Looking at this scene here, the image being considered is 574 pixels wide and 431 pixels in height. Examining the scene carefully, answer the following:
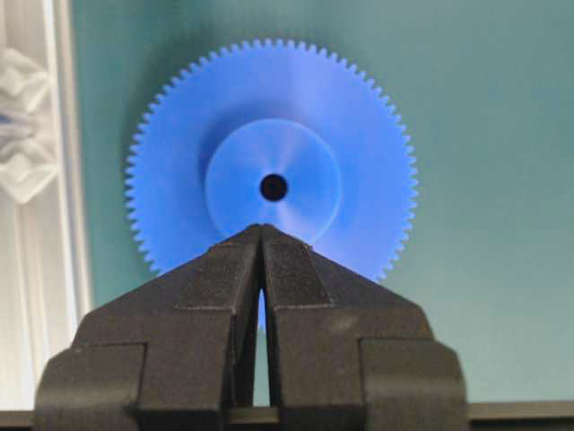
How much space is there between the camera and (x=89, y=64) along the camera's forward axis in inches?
9.90

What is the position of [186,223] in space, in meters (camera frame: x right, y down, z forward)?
(-0.038, 0.005, 0.242)

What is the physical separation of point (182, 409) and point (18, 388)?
0.198 metres

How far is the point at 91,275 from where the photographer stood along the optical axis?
10.01 inches

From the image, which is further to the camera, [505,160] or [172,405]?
[505,160]

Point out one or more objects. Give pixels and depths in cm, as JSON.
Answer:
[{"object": "gear", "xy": [274, 135], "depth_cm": 23.4}]

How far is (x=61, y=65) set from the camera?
9.28 inches

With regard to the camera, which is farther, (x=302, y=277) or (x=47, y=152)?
(x=47, y=152)

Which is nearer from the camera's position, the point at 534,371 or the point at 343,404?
the point at 343,404

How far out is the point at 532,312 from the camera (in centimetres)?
26.4

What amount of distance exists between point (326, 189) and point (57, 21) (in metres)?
0.131

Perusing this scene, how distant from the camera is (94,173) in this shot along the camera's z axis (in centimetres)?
25.3

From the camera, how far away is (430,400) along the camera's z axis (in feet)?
0.244

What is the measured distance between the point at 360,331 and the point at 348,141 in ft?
0.532

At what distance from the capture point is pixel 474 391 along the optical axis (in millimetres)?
264

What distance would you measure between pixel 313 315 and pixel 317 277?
1.9 centimetres

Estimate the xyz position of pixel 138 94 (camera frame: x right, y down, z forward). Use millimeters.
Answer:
(-61, -52, 253)

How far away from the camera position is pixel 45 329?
24.2cm
